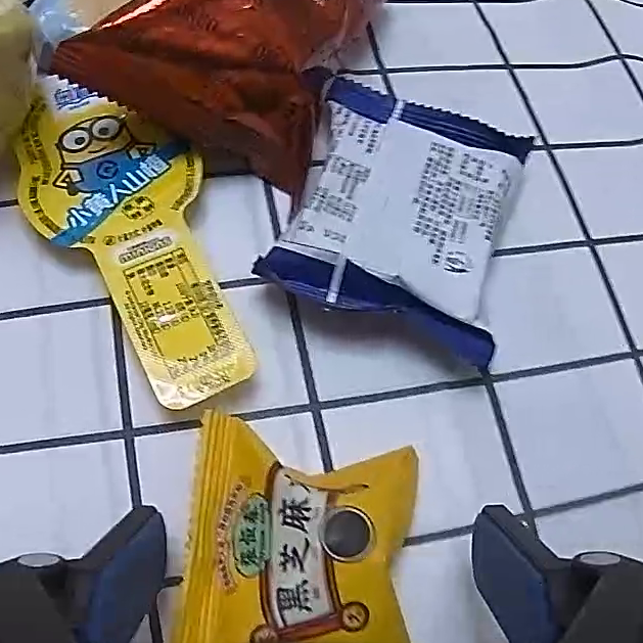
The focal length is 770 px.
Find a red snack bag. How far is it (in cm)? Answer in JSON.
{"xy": [213, 51], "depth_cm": 19.0}
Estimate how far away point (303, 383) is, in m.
0.196
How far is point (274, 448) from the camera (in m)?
0.188
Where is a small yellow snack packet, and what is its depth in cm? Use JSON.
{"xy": [291, 554], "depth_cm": 16.3}
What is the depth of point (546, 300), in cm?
21.5
